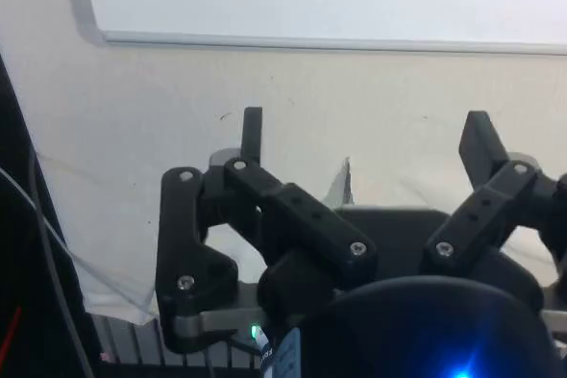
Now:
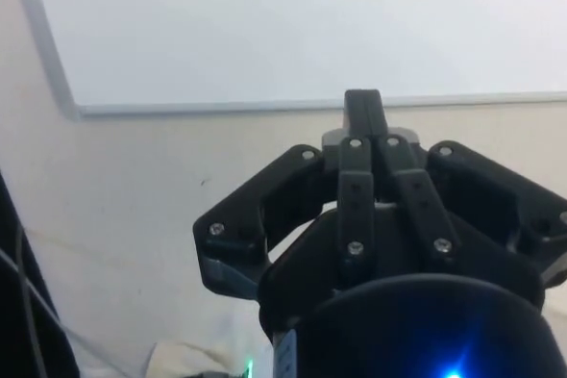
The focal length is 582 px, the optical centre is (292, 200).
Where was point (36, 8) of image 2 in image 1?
out of view
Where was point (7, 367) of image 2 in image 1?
[7, 290]
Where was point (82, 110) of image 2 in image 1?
[104, 35]
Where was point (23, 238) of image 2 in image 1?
[35, 165]
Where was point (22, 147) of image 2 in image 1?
[39, 70]
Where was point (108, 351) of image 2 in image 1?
[113, 278]
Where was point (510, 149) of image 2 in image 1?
[532, 99]
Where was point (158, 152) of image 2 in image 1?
[178, 83]
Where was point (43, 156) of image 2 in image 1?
[61, 80]
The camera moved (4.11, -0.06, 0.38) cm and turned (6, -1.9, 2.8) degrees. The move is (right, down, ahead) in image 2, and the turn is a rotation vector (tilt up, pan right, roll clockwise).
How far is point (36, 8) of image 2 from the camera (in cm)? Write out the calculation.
Same point in image 1: out of view, so can't triangulate
Estimated depth ≈ 52.5 cm
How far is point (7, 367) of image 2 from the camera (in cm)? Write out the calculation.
Same point in image 1: (7, 290)
Lens distortion: small
With the camera's turn undone = (7, 290) rotated by (-6, 1.9, -2.8) degrees = (31, 365)
Parallax in x = 31 - 7 = 24 px
Pixels from centre = 31 - 292 = -261 px
Depth = (focal length * move right - pixels from centre * move ahead) / parallax = (582 * 4.11 - (-261) * 0.38) / 24 = (2392.02 - (-99.18)) / 24 = 2491.2 / 24 = 103.8 cm
